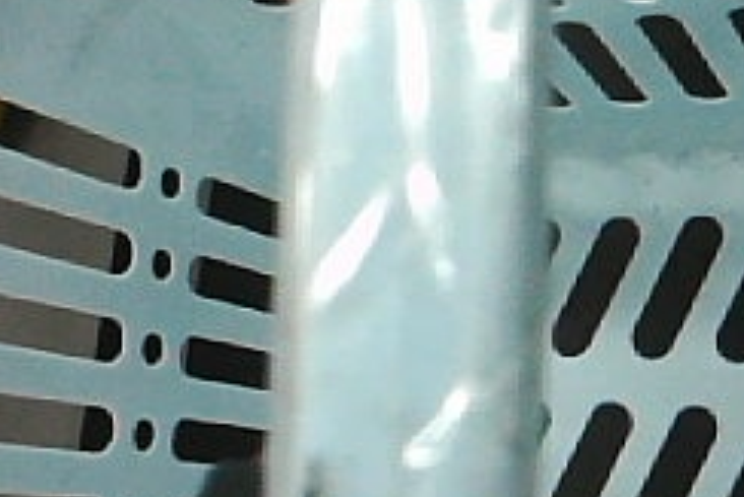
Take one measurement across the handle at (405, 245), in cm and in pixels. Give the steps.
Actual size ≈ 1.4 cm
Edges: (284, 238), (539, 253)
Size in pixels = √((539 − 284)² + (253 − 238)²) = 255 px
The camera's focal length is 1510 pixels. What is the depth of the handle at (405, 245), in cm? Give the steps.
Depth = focal length × actual size / size in pixels = 1510 × 1.4 / 255 = 8.3 cm
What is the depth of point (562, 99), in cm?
31.2
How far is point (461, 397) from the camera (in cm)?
7.8
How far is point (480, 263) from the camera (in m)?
0.079
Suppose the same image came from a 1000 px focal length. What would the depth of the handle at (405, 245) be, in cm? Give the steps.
Depth = focal length × actual size / size in pixels = 1000 × 1.4 / 255 = 5.5 cm
